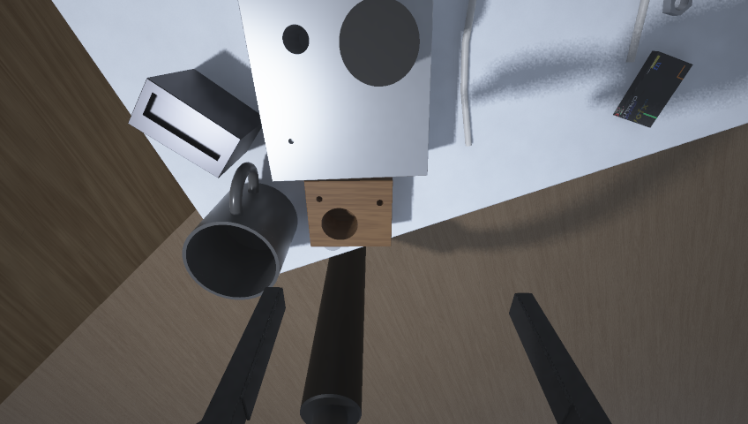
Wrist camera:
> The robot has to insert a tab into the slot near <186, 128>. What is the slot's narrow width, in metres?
0.02
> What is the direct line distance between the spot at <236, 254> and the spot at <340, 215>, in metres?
0.12
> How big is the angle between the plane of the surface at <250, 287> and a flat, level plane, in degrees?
90
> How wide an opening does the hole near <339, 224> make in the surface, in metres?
0.03
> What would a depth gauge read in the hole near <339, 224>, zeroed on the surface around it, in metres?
0.04
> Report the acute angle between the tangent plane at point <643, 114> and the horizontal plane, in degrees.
0
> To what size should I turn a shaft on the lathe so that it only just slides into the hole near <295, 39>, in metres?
0.02
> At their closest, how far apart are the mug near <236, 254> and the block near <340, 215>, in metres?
0.02
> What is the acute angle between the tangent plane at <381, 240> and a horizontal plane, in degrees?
0
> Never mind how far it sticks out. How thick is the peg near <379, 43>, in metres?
0.04
